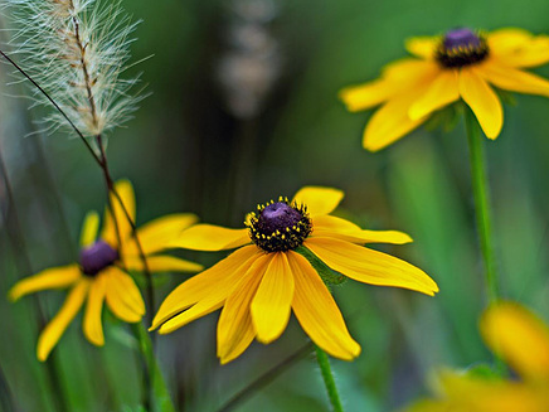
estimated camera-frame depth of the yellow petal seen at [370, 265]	29.0 centimetres
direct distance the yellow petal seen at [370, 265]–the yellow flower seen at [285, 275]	2.2 centimetres
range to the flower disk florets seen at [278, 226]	29.7 centimetres
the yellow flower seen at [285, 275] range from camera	28.9 centimetres
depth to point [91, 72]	29.2 centimetres
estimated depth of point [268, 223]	29.7 centimetres
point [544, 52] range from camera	34.4 centimetres
